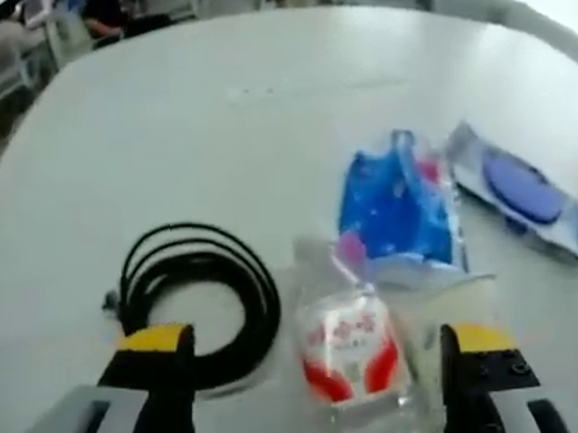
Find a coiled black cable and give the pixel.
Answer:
(197, 294)

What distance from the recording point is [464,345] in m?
0.078

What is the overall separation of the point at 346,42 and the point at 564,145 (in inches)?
18.72

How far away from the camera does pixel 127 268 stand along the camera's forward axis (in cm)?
18.2

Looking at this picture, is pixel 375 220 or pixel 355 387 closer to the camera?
pixel 355 387

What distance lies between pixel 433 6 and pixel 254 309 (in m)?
1.467

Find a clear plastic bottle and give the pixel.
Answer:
(357, 378)

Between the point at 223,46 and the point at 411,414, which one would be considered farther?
the point at 223,46

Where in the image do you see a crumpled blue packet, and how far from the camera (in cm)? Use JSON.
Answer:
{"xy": [399, 210], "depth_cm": 22.1}

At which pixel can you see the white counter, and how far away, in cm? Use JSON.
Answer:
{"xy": [276, 127], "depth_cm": 32.7}

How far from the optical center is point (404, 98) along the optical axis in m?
0.375

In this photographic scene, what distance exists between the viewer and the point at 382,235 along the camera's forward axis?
0.214 meters

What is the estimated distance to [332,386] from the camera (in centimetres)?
11.6

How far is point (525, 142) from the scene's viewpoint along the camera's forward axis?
317 millimetres

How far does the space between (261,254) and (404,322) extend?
120mm

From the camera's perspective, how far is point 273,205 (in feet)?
0.829

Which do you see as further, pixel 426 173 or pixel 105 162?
pixel 105 162

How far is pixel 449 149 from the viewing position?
270mm

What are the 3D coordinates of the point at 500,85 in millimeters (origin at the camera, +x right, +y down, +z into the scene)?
(427, -265, 444)

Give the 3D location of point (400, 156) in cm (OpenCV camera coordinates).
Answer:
(8.8, -4.7, 21.8)

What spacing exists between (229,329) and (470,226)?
0.219m
